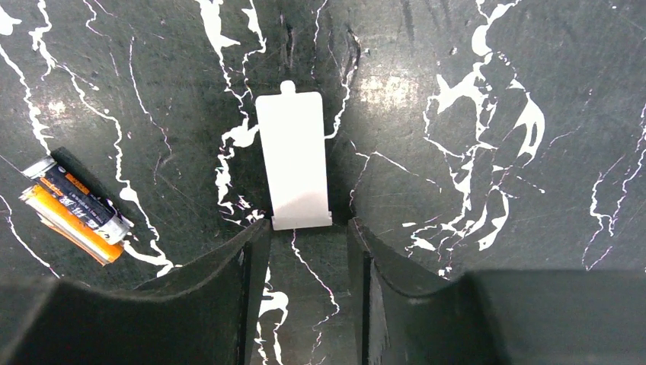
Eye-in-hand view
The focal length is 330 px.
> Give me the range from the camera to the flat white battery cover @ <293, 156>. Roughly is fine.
13 centimeters from the camera.
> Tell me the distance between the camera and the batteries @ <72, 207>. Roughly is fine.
Maybe 13 centimeters.
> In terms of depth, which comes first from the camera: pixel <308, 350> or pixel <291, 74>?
Pixel <291, 74> is in front.
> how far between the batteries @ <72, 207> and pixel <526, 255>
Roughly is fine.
Straight line: 22 centimeters.
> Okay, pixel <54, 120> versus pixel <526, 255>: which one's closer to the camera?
Pixel <54, 120>, it seems.
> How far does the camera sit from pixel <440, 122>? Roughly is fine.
About 13 centimeters.
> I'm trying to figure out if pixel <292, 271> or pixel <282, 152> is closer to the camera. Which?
Looks like pixel <282, 152>.
